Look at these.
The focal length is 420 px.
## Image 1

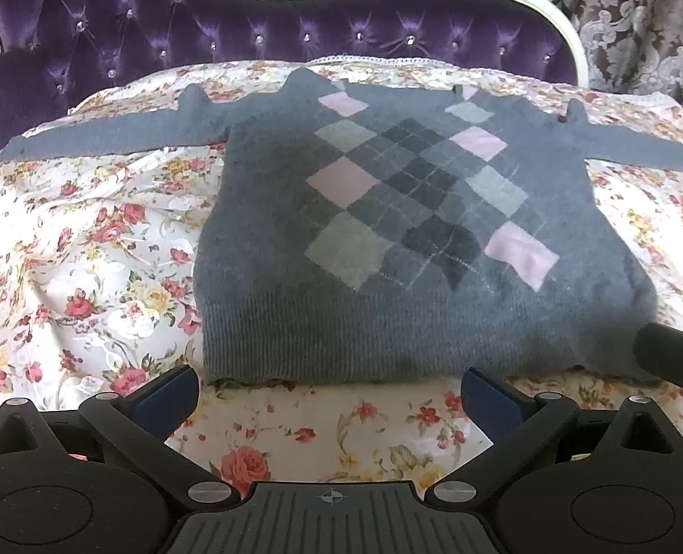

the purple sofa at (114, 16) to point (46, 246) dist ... 53 cm.
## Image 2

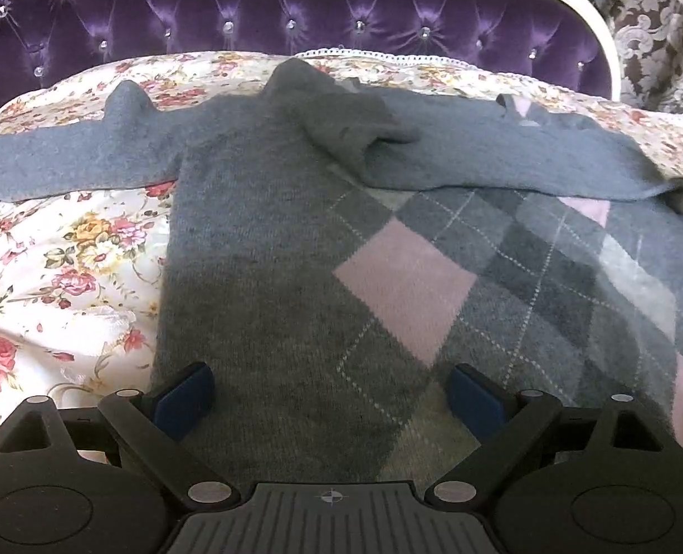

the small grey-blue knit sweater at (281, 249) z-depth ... 18 cm.
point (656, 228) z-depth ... 23 cm.
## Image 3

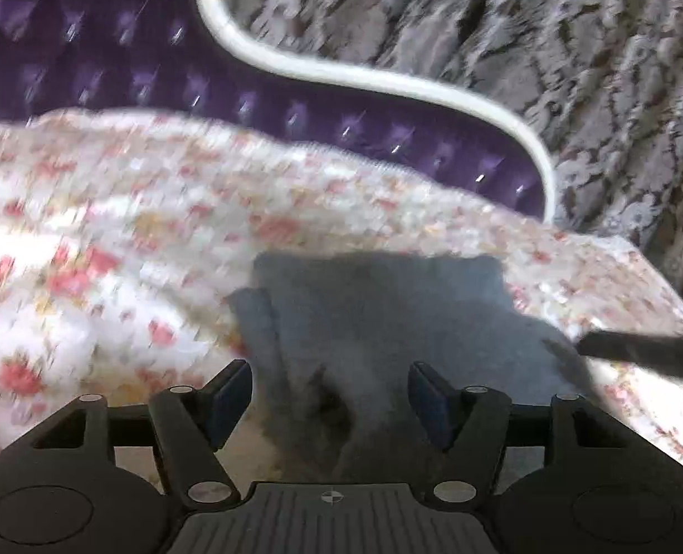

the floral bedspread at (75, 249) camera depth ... 21 cm.
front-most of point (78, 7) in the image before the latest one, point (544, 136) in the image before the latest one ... Point (544, 136) in the image before the latest one.
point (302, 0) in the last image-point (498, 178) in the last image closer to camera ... Point (302, 0) in the last image.
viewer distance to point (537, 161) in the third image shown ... 76 cm.
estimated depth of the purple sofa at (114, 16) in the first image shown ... 56 cm.
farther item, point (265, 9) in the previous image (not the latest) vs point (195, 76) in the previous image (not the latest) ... Point (265, 9) in the previous image (not the latest).
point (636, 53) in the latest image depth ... 59 cm.
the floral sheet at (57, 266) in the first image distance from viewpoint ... 25 cm.
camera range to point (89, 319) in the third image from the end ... 22 cm.
